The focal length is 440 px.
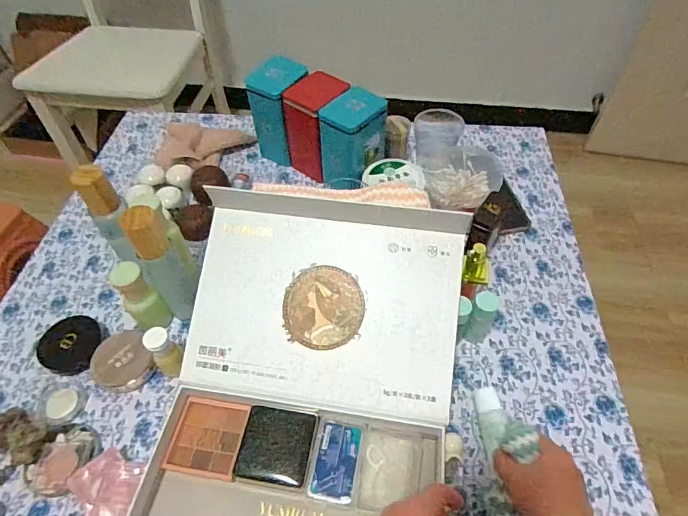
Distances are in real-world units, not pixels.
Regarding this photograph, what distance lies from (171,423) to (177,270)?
16.4 cm

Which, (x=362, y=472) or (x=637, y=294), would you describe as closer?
(x=362, y=472)

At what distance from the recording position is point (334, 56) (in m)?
1.97

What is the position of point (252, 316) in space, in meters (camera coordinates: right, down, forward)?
(-0.099, 0.063, 0.479)

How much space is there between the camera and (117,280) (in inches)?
19.09

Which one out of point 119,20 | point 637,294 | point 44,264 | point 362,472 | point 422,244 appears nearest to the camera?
point 362,472

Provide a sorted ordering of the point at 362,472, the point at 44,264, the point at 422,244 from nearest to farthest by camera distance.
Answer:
1. the point at 362,472
2. the point at 422,244
3. the point at 44,264

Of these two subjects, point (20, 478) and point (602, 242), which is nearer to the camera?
point (20, 478)

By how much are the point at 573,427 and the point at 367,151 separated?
0.44 metres

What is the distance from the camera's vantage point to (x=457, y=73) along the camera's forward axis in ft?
6.43

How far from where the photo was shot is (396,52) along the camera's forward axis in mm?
2015

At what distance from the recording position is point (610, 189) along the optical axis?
1488 mm

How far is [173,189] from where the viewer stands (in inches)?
26.00

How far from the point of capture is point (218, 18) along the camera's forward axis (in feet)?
5.16

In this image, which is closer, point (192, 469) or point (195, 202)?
point (192, 469)

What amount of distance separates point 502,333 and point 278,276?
0.29 m

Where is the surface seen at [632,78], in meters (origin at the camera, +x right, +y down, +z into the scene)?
(0.995, -0.621, 1.527)

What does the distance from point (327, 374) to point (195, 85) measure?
129.1 cm

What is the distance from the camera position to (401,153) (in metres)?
0.72

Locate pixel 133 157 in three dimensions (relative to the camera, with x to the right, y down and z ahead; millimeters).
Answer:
(-368, -176, 773)

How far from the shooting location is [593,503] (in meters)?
0.44

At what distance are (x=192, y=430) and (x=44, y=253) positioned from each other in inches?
14.94

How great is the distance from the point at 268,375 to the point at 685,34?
65.92 inches
